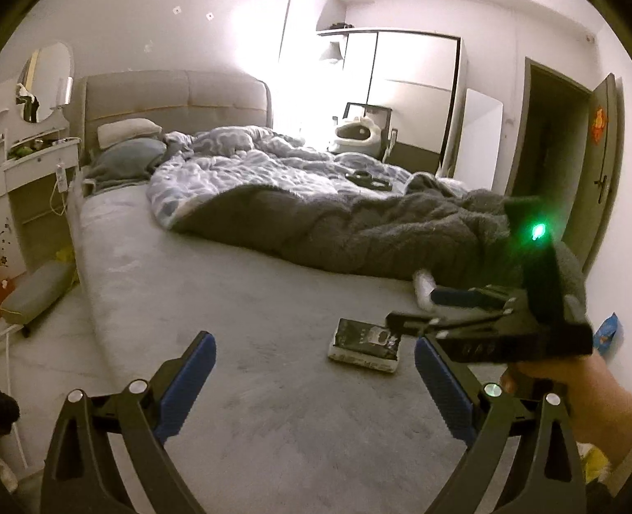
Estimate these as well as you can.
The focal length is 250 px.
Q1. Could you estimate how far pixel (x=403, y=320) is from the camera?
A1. 7.2 inches.

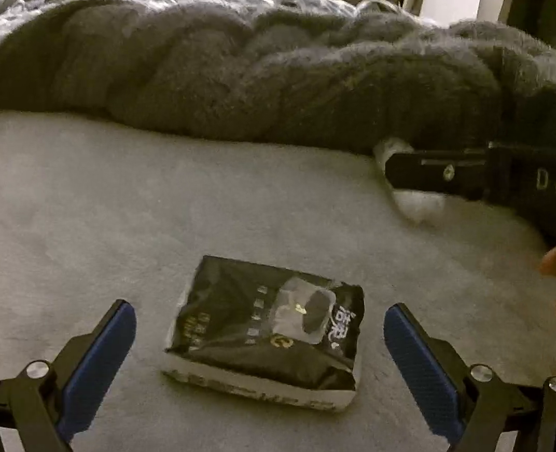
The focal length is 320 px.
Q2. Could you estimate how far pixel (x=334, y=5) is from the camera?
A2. 36.7 inches.

